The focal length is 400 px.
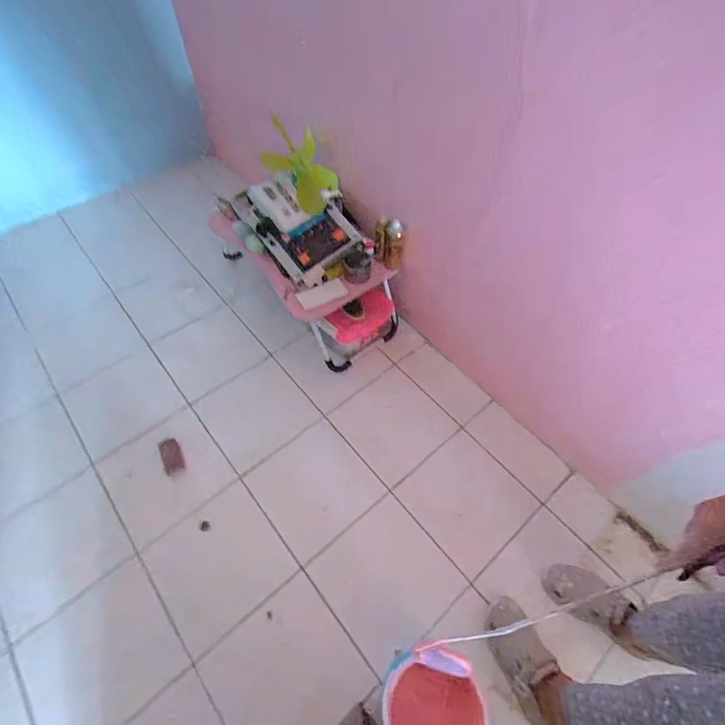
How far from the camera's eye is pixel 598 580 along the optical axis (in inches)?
38.55

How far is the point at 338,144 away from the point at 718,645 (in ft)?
3.999

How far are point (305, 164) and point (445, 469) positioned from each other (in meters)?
0.997

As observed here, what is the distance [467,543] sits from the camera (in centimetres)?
107.6

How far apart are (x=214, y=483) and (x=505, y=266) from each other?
1.157 meters

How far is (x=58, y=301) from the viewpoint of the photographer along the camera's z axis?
5.292 feet

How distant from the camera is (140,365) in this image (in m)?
1.398

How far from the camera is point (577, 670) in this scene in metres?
0.852

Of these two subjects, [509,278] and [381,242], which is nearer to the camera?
[381,242]

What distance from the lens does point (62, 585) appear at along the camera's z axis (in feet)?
3.466

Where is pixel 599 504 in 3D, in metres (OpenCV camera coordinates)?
(0.681, 0.407, 1.151)

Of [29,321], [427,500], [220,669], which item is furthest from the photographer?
[29,321]

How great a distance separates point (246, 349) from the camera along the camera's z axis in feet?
4.969

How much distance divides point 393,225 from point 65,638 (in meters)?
1.384

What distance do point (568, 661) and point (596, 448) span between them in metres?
0.528

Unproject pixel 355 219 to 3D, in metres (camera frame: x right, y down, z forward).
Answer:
(-0.026, -0.488, 1.366)

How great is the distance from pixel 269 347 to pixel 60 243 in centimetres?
107.2

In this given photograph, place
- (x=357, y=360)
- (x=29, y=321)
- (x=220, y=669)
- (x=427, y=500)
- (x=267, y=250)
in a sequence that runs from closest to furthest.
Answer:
(x=220, y=669) < (x=427, y=500) < (x=267, y=250) < (x=357, y=360) < (x=29, y=321)

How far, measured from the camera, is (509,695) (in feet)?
2.801

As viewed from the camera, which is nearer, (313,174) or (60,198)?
(313,174)

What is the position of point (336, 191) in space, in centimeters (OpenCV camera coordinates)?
(-8.2, -53.3, 124.9)

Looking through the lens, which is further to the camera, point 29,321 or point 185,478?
point 29,321

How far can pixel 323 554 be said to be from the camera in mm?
1046
